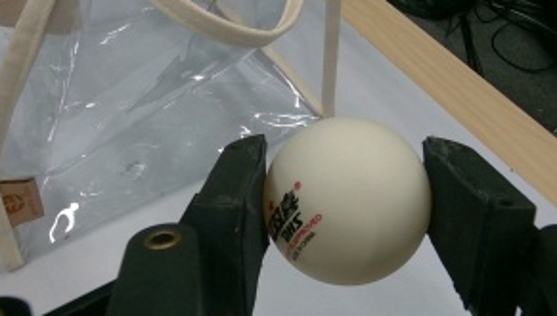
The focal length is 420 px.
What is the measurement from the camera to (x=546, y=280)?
6.0 cm

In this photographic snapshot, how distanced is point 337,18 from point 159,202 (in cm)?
18.1

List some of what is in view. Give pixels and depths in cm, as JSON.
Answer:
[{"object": "white ping-pong ball", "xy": [347, 202], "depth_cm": 7.5}, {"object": "bag", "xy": [125, 77], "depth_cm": 36.7}]

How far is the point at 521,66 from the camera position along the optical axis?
1.42 m

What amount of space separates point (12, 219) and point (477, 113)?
39.0cm

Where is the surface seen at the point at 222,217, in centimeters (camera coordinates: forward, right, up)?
(7.1, -0.9, -1.0)

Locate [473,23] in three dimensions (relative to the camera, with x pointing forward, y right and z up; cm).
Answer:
(155.0, 76.2, 52.3)

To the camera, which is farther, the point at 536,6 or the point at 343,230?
the point at 536,6

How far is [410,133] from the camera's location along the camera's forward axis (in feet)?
1.16

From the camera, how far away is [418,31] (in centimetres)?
47.5

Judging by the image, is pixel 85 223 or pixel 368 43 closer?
pixel 85 223

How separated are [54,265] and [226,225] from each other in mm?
241

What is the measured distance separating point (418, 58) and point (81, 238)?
0.36 m

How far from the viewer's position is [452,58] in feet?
1.48

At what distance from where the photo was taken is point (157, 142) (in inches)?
12.91

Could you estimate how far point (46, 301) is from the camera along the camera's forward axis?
10.03 inches

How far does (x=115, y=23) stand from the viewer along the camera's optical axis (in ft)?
1.33

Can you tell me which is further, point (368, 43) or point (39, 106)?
point (368, 43)
